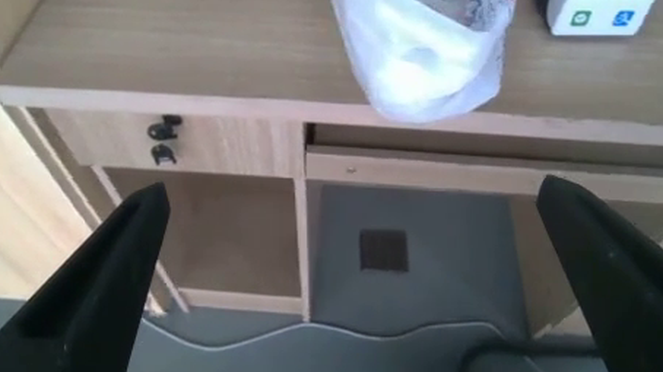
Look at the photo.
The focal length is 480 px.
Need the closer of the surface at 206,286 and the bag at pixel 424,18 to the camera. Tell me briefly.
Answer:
The bag at pixel 424,18, by the look of it.
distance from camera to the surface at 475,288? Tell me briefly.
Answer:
Estimated at 116.1 centimetres.
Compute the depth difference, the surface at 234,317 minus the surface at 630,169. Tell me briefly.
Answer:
50.7 centimetres farther.
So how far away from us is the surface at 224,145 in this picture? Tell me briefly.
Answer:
Roughly 56.7 centimetres from the viewpoint.
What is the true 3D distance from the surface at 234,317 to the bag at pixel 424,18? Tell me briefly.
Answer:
87.3 centimetres
